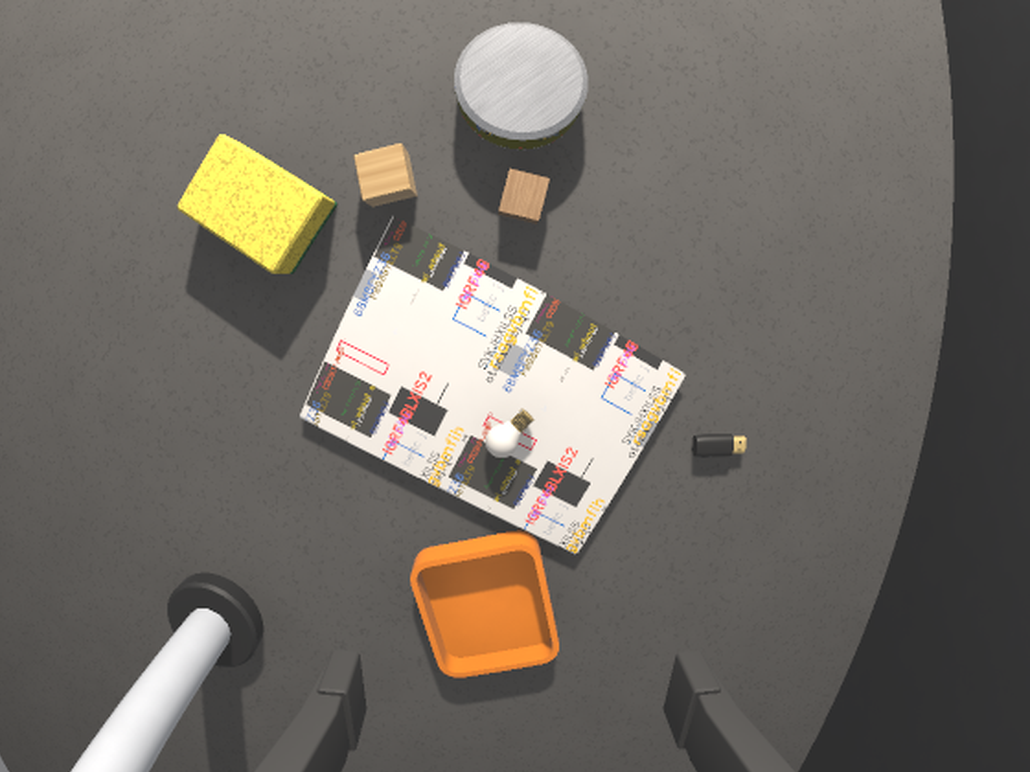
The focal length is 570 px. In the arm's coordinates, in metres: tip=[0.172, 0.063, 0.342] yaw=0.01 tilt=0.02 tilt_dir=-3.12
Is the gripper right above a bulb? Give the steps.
Bulb: at (508, 434)
Going straight down, the gripper lands at: (505, 429)
Gap right in the picture ~ 0.002 m
Gap up in the picture ~ -0.003 m
Picture right, in the arm's axes = (cos(yaw), sin(yaw)) = (cos(0.01), sin(0.01)) = (1.000, 0.010)
Picture up, in the arm's axes = (-sin(yaw), cos(yaw)) = (-0.010, 1.000)
Move = gap right * picture right + gap up * picture up = 0.002 * (1.000, 0.010) + (-0.003) * (-0.010, 1.000) = (0.002, -0.003) m
Goal = tip + move = (0.172, 0.063) + (0.002, -0.003) = (0.174, 0.060) m
Distance to move = sqrt(0.002**2 + (-0.003)**2) = 0.004 m
Lined up (within 0.02 m)? 0.004 < 0.02, so yes
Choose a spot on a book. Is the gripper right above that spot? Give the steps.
Book: at (471, 372)
Going straight down, the gripper lands at: (505, 429)
Gap right in the picture ~ -0.024 m
Gap up in the picture ~ 0.035 m
Picture right, in the arm's axes = (cos(yaw), sin(yaw)) = (cos(0.01), sin(0.01)) = (1.000, 0.010)
Picture up, in the arm's axes = (-sin(yaw), cos(yaw)) = (-0.010, 1.000)
Move = gap right * picture right + gap up * picture up = -0.024 * (1.000, 0.010) + 0.035 * (-0.010, 1.000) = (-0.024, 0.035) m
Goal = tip + move = (0.172, 0.063) + (-0.024, 0.035) = (0.148, 0.098) m
Distance to move = sqrt((-0.024)**2 + 0.035**2) = 0.042 m
Lined up (within 0.02 m)? 0.042 >= 0.02, so no
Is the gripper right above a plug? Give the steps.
Plug: at (718, 445)
Going straight down, the gripper lands at: (505, 429)
Gap right in the picture ~ 0.156 m
Gap up in the picture ~ -0.012 m
Picture right, in the arm's axes = (cos(yaw), sin(yaw)) = (cos(0.01), sin(0.01)) = (1.000, 0.010)
Picture up, in the arm's axes = (-sin(yaw), cos(yaw)) = (-0.010, 1.000)
Move = gap right * picture right + gap up * picture up = 0.156 * (1.000, 0.010) + (-0.012) * (-0.010, 1.000) = (0.156, -0.010) m
Goal = tip + move = (0.172, 0.063) + (0.156, -0.010) = (0.328, 0.053) m
Distance to move = sqrt(0.156**2 + (-0.010)**2) = 0.156 m
Lined up (within 0.02 m)? 0.156 >= 0.02, so no
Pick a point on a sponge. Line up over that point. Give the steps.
Sponge: at (256, 206)
Going straight down, the gripper lands at: (505, 429)
Gap right in the picture ~ -0.165 m
Gap up in the picture ~ 0.148 m
Picture right, in the arm's axes = (cos(yaw), sin(yaw)) = (cos(0.01), sin(0.01)) = (1.000, 0.010)
Picture up, in the arm's axes = (-sin(yaw), cos(yaw)) = (-0.010, 1.000)
Move = gap right * picture right + gap up * picture up = -0.165 * (1.000, 0.010) + 0.148 * (-0.010, 1.000) = (-0.166, 0.146) m
Goal = tip + move = (0.172, 0.063) + (-0.166, 0.146) = (0.006, 0.209) m
Distance to move = sqrt((-0.166)**2 + 0.146**2) = 0.221 m
Lined up already (within 0.02 m)? 0.221 >= 0.02, so no
